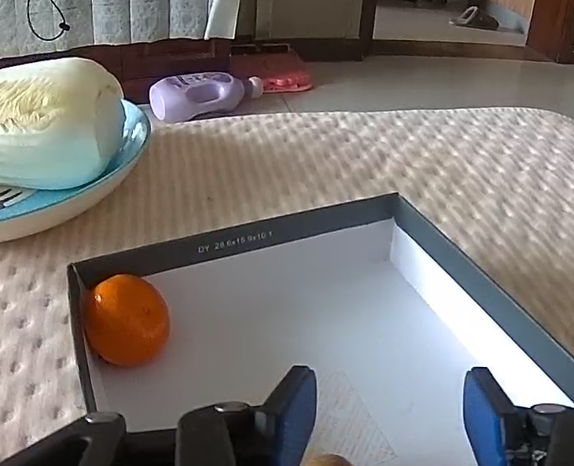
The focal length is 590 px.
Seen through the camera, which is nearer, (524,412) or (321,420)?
(524,412)

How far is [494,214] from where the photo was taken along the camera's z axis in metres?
0.368

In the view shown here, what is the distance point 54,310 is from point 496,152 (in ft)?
1.131

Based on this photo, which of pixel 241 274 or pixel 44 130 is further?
pixel 44 130

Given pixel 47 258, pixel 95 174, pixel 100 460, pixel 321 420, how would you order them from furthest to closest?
pixel 95 174 > pixel 47 258 > pixel 321 420 > pixel 100 460

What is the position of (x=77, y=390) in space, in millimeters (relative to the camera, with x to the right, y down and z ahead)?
(-95, 69, 244)

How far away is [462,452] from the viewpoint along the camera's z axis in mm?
215

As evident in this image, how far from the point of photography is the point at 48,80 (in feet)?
1.115

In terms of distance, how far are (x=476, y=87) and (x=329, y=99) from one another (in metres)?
0.612

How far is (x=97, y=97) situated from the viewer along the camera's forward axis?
1.152 feet

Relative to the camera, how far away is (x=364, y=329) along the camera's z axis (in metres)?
0.275

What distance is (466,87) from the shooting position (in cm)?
204.9

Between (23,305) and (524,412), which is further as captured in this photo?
(23,305)

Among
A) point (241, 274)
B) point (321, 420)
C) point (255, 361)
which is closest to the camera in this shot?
point (321, 420)

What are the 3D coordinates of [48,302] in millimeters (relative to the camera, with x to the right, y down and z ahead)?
(-129, 36, 295)

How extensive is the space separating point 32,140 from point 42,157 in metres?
0.013

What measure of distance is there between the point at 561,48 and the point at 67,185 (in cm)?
249.9

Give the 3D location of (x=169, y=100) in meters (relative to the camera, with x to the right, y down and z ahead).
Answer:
(-0.326, -0.357, 1.552)

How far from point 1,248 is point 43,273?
43mm

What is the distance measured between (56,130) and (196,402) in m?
0.193

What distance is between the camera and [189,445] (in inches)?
3.46

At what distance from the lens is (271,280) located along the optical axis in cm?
28.9

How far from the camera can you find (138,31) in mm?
1562
